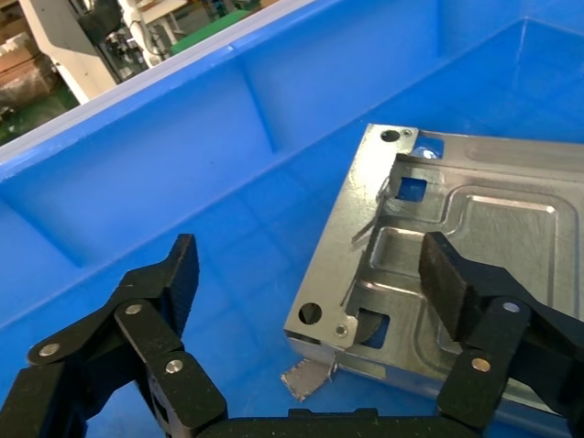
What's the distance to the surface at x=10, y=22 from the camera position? 155 in.
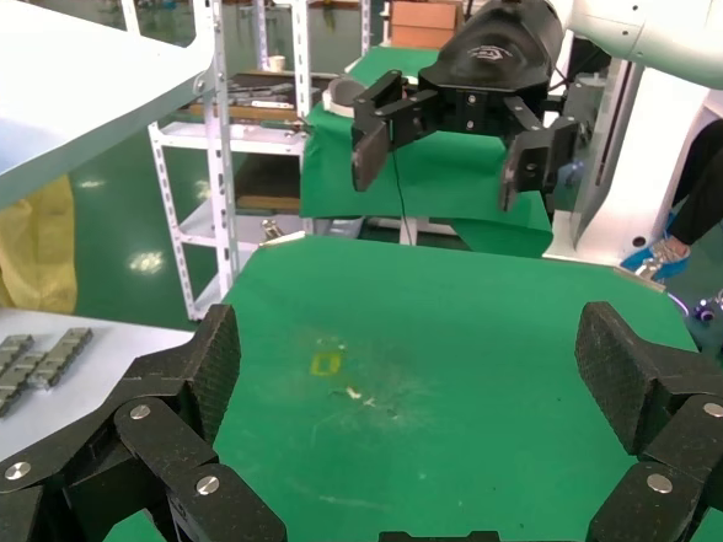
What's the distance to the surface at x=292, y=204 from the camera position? 73 in.
